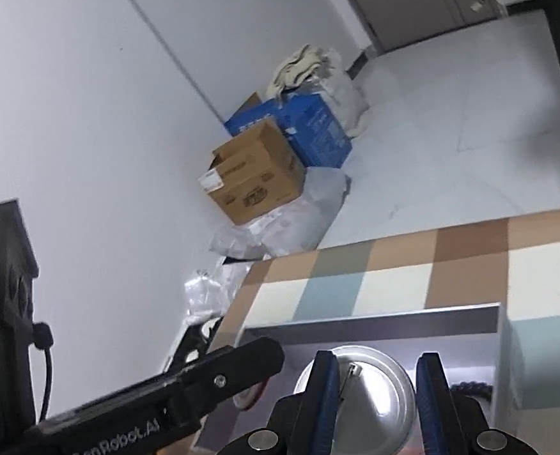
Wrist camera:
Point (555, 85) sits 1.084 m from the camera.
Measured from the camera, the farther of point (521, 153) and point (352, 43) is point (352, 43).
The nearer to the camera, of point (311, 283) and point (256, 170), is point (311, 283).
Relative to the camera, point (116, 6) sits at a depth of 1.137 m.
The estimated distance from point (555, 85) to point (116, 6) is 1.564 m.
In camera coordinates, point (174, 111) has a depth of 1.299 m.
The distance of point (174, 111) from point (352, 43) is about 1.565 m.
